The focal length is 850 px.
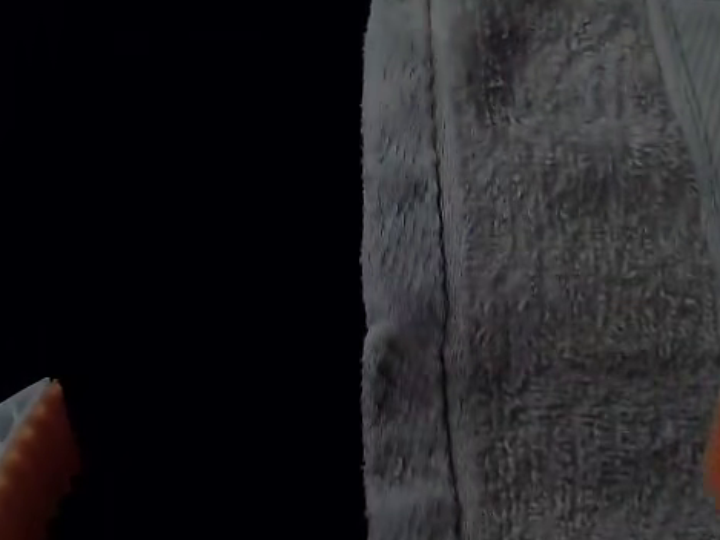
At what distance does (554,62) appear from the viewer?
0.548 ft

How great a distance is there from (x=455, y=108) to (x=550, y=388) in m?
0.057

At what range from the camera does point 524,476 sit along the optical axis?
0.135 m

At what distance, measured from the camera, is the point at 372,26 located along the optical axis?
6.68 inches

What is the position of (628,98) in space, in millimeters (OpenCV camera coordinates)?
(55, -35, 164)

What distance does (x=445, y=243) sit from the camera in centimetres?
15.0

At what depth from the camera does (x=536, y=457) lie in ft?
0.447

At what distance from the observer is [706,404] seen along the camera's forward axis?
5.51 inches

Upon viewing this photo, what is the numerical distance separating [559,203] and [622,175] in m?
0.015

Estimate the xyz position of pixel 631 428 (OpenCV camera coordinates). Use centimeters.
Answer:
(4.7, 2.7, 13.8)

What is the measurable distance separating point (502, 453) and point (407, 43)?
0.084 metres

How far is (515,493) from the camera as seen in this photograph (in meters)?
0.134

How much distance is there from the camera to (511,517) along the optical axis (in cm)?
13.3

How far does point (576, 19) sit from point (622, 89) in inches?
0.79

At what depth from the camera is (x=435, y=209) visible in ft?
0.499

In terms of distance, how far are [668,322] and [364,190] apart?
6.1 centimetres

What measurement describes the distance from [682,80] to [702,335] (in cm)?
5.7

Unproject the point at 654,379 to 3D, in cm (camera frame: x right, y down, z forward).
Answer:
(5.2, 1.9, 14.1)
